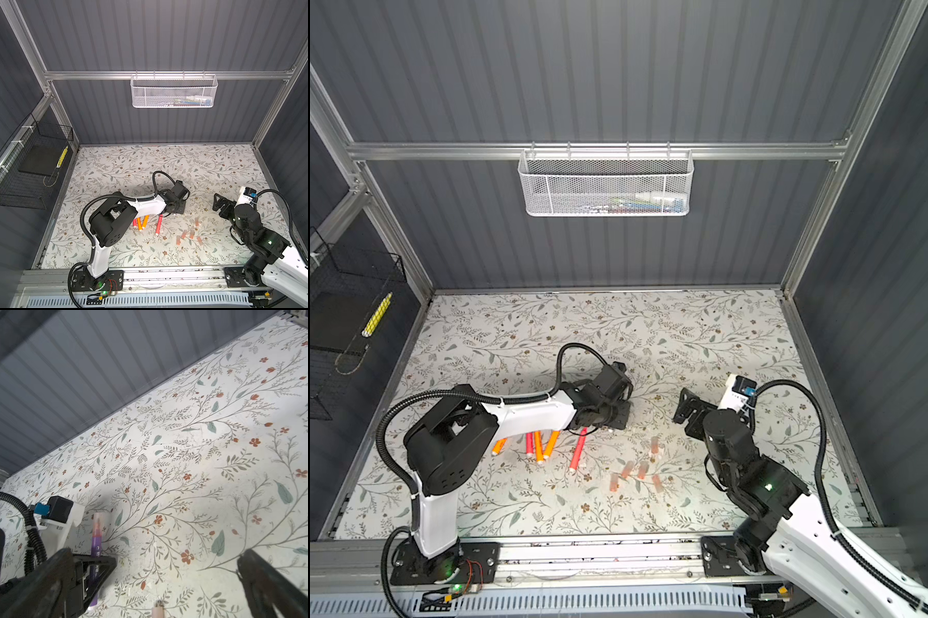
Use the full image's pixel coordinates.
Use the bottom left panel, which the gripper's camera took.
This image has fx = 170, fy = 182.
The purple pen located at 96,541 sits 0.226 m from the gripper's fingertips.
